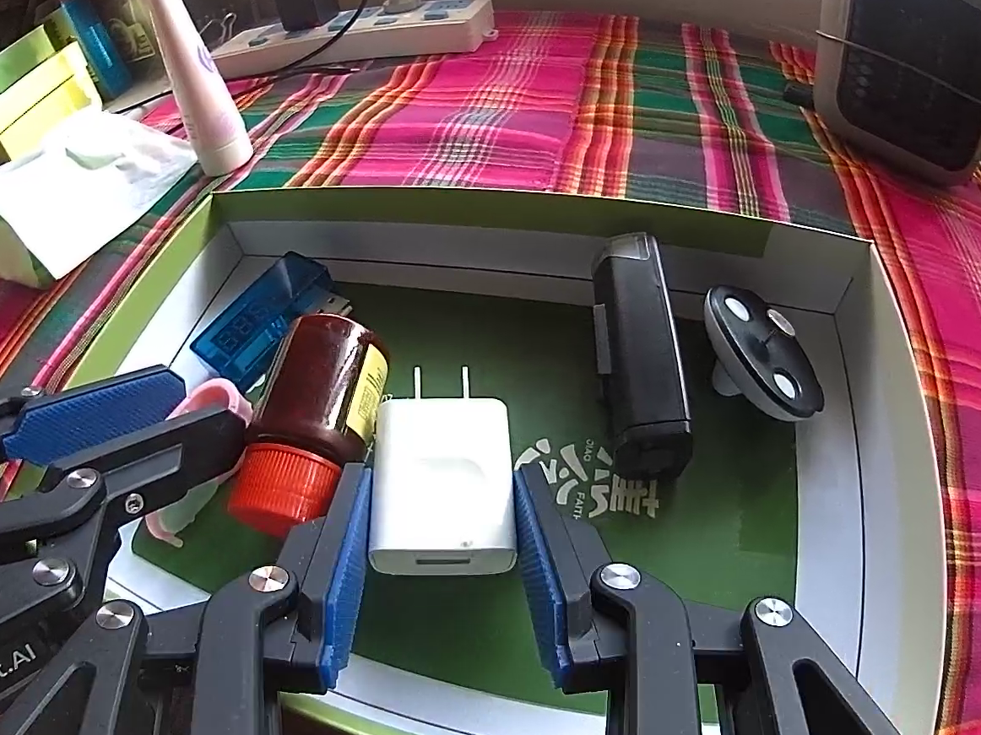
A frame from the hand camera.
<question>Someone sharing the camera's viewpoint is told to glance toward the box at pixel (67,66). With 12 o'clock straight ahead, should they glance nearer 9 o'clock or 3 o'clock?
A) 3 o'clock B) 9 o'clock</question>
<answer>B</answer>
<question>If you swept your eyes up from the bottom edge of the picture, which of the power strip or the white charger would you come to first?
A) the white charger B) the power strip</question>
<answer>A</answer>
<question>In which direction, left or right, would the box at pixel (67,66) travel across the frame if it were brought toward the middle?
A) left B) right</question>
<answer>B</answer>
